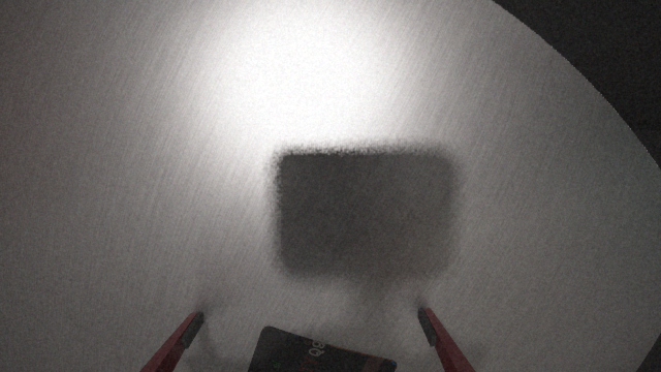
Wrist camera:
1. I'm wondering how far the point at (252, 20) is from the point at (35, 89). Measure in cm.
It's about 10.7cm.
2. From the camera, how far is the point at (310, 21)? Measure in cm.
The point at (310, 21) sits about 8.7cm away.
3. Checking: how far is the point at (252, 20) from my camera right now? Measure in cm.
Around 8.7cm.
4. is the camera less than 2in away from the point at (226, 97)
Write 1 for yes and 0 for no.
0
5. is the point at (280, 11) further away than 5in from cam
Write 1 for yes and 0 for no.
0
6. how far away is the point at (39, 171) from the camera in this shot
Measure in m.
Around 0.093m.
